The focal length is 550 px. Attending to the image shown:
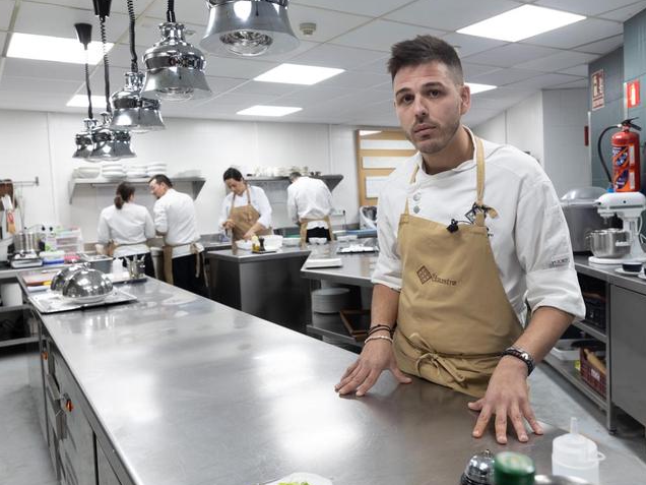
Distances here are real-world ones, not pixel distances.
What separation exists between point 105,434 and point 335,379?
0.61 metres

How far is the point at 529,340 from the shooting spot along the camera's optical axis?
1.28m

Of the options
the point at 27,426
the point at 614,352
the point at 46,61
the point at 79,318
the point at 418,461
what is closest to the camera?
the point at 418,461

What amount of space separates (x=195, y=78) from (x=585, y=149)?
21.8ft

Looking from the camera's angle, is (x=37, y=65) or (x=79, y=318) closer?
(x=79, y=318)

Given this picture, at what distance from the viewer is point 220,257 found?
5.59 m

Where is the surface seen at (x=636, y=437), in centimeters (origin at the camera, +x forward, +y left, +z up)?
(316, -184, -114)

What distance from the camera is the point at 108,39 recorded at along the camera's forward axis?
433 centimetres

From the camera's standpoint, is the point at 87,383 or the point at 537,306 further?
the point at 87,383

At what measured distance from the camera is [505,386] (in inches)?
45.5

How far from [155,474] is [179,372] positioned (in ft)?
2.20

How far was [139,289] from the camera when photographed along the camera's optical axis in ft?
11.7

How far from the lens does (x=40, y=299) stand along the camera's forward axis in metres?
3.20

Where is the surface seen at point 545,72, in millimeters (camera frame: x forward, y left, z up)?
(6293, -2587, 1967)

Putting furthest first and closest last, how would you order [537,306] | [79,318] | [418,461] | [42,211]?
1. [42,211]
2. [79,318]
3. [537,306]
4. [418,461]

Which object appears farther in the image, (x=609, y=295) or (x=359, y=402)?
(x=609, y=295)

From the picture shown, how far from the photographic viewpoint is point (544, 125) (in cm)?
742

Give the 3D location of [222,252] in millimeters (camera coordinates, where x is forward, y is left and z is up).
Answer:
(5677, 1032, -105)

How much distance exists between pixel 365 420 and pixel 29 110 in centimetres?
718

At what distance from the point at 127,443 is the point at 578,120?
768cm

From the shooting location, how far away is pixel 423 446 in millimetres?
1100

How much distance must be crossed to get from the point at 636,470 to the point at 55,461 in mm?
2858

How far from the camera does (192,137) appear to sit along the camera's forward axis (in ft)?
26.8
